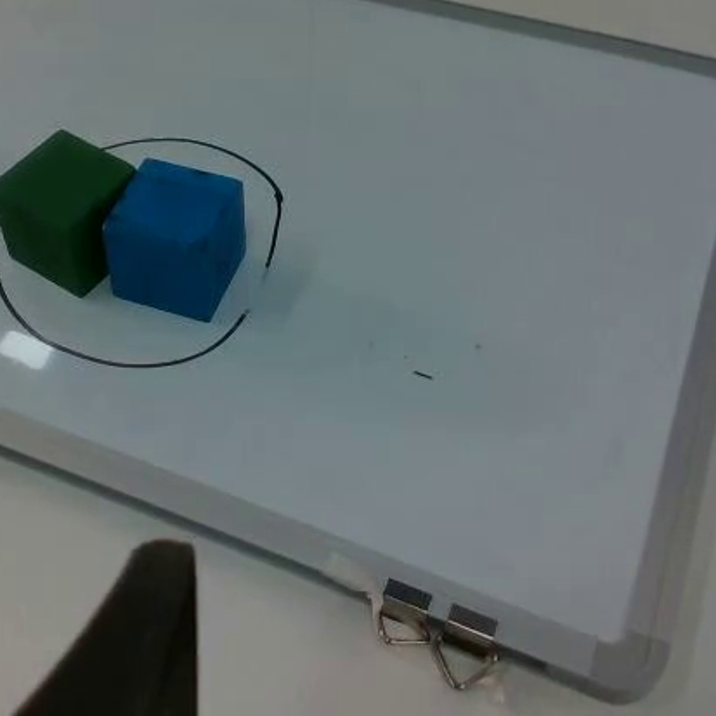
**Question:** What displacement of the blue cube at <174, 231>, in camera-frame left/right, up/down and forward/back, would make it coincide with the green cube at <54, 200>? In cm, please.
**Answer:** 5.5cm to the left, 1.6cm up and 2.2cm forward

**Question:** Is the green cube at <54, 200> too wide to fit in the gripper, which opens to 3cm?
**Answer:** yes

